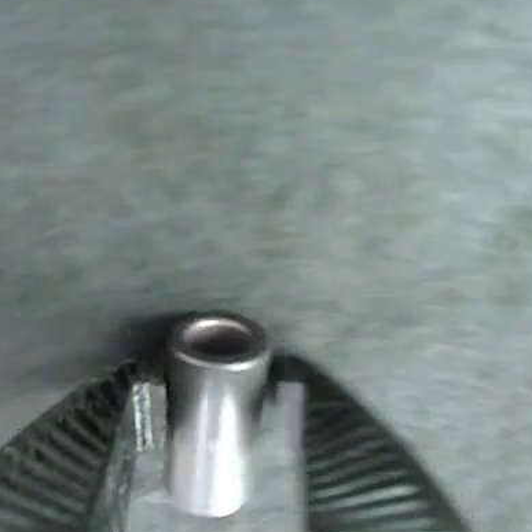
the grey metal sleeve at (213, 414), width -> 0.02 metres
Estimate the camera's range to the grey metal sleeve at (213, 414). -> 0.12 metres
